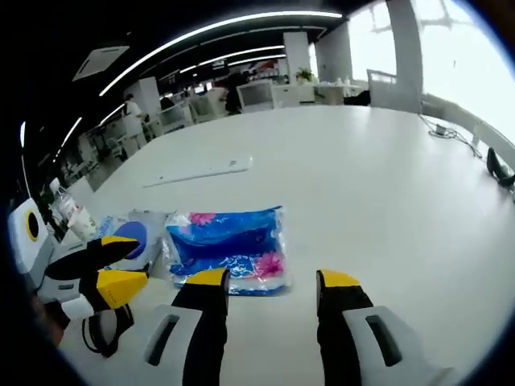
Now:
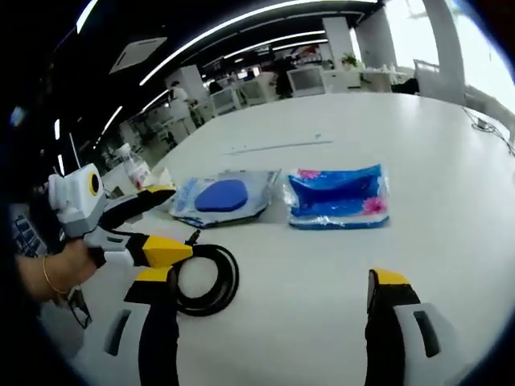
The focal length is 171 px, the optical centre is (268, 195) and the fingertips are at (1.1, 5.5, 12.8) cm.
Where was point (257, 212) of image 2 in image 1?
[145, 266]
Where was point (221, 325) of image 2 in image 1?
out of view
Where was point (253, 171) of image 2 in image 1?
[155, 212]
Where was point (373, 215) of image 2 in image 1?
[268, 279]
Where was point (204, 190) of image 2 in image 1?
[115, 233]
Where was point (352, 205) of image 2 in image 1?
[244, 263]
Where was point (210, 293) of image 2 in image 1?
[112, 343]
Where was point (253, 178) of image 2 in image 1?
[155, 219]
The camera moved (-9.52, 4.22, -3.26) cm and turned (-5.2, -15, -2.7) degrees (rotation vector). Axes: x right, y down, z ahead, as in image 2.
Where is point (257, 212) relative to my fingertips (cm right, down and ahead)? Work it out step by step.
Same point in image 1: (145, 266)
Lens distortion: too large to triangulate
Estimated depth ≈ 22.8 cm
Right of the camera = (x - centre x) × depth / focal length = (257 - 268) × 22.8 / 171 = -1.5 cm
Down from the camera = (y - centre y) × depth / focal length = (212 - 195) × 22.8 / 171 = 2.3 cm
From the fingertips = (right, down, depth) - fingertips = (-1.5, 2.3, 22.8) - (1.1, 5.5, 12.8) = (-2.6, -3.2, 10.0) cm
Between the fingers? no
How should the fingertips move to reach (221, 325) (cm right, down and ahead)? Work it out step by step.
Same point in image 1: out of view, so can't triangulate
Estimated depth ≈ 14.0 cm
Right of the camera ≈ -5.1 cm
Down from the camera ≈ 14.1 cm
From the fingertips = (right, down, depth) - fingertips = (-5.1, 14.1, 14.0) - (1.1, 5.5, 12.8) = (-6.2, 8.6, 1.2) cm
Between the fingers? no
